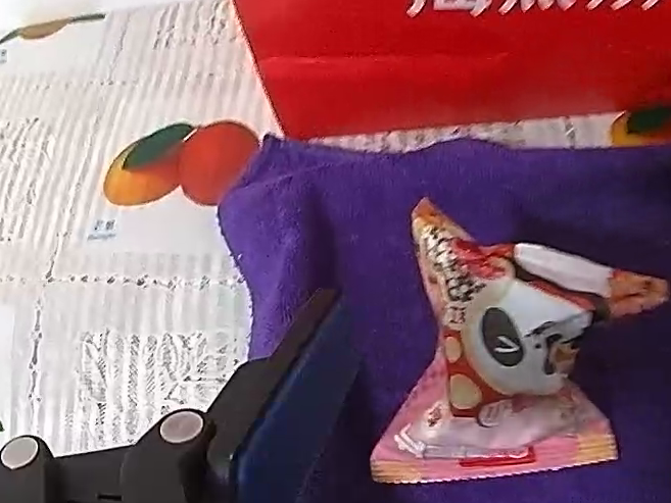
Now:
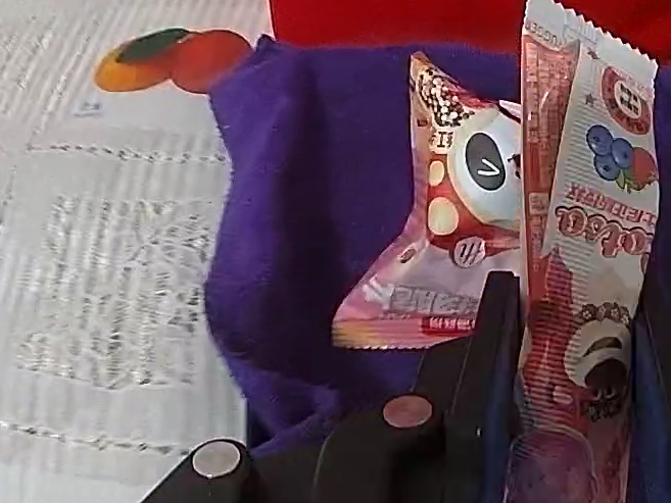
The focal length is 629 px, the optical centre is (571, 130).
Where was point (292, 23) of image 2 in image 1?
[296, 118]
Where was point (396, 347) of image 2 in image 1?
[435, 480]
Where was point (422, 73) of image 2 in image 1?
[426, 236]
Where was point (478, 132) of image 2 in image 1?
[492, 306]
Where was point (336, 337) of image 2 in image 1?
[375, 473]
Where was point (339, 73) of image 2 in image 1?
[347, 195]
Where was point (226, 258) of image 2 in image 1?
hidden
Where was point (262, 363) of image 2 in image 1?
out of view
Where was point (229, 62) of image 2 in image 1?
[236, 165]
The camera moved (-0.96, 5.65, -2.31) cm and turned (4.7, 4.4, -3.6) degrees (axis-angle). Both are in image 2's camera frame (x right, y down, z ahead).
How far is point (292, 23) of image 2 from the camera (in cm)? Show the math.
Match in image 1: (296, 118)
Lens distortion: too large to triangulate
Depth by eye ≈ 26.8 cm
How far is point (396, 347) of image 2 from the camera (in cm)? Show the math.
Match in image 1: (435, 480)
Lens distortion: too large to triangulate
Depth by eye ≈ 19.2 cm
